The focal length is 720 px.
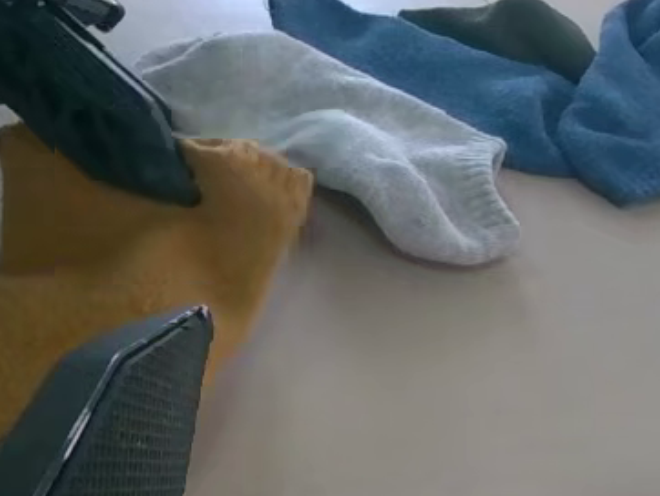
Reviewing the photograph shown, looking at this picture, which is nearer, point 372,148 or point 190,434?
point 190,434

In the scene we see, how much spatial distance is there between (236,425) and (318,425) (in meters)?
0.021

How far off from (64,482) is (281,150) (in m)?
0.221

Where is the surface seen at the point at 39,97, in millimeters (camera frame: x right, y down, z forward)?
(-82, -43, 211)

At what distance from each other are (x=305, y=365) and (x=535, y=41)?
23.1 cm

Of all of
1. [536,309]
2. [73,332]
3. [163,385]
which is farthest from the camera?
[536,309]

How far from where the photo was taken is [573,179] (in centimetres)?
30.1

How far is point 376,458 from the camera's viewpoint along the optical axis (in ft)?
0.596

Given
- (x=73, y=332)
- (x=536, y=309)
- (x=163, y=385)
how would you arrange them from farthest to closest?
1. (x=536, y=309)
2. (x=73, y=332)
3. (x=163, y=385)

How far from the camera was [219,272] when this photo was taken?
0.213m

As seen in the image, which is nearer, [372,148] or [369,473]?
[369,473]

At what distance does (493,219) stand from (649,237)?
6.9cm

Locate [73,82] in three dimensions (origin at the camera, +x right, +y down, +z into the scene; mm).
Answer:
(-72, -47, 210)

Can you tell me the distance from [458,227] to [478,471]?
102 millimetres

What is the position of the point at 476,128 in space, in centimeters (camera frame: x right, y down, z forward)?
(6.5, -5.2, 31.3)

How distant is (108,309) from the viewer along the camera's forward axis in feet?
0.578

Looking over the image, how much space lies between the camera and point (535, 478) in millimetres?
180

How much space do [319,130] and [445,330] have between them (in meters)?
0.096

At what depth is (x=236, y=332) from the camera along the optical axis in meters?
0.202

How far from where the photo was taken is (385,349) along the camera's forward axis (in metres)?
0.212

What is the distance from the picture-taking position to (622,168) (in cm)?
29.1

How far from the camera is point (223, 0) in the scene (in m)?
0.405

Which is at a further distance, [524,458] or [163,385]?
[524,458]
